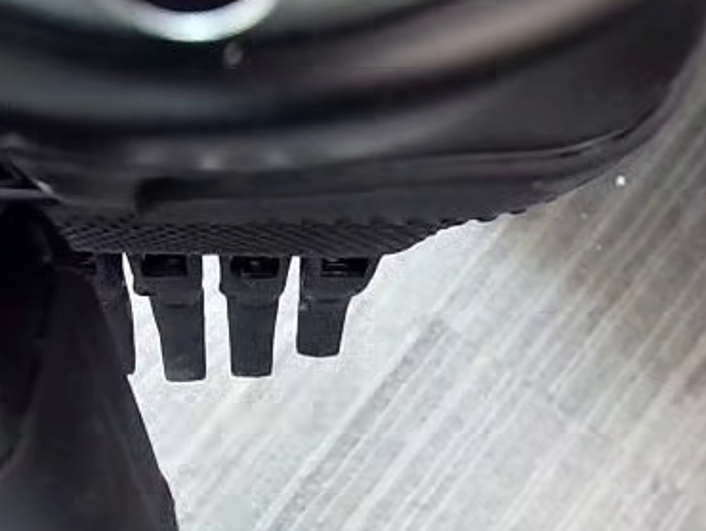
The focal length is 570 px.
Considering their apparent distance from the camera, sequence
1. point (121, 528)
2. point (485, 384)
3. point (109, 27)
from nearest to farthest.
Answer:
point (109, 27)
point (121, 528)
point (485, 384)

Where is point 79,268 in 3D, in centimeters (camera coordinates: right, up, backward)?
(-3.5, 0.0, -6.9)

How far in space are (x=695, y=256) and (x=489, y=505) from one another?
321 millimetres

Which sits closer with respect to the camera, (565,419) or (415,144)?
(415,144)

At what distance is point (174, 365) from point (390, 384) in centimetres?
46.1

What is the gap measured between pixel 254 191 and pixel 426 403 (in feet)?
1.816

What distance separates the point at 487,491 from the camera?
58.0cm

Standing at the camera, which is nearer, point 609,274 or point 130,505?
point 130,505

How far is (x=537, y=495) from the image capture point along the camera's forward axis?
1.942 feet

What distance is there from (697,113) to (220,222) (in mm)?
732

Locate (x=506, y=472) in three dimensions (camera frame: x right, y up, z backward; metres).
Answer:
(0.147, -0.203, -0.586)

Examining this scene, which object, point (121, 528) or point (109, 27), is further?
point (121, 528)

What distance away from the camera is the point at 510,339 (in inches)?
24.05

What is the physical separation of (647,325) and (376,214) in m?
0.627

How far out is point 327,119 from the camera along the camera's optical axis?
0.195ft

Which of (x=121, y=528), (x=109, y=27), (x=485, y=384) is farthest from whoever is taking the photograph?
(x=485, y=384)

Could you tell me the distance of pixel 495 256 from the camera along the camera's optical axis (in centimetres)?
62.7

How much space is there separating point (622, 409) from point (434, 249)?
239 mm

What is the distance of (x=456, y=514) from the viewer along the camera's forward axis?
574mm

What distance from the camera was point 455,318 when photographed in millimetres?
610

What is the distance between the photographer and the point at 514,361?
23.89 inches

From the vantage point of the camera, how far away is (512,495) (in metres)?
0.587

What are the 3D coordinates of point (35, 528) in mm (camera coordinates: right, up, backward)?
(-36, -30, -59)
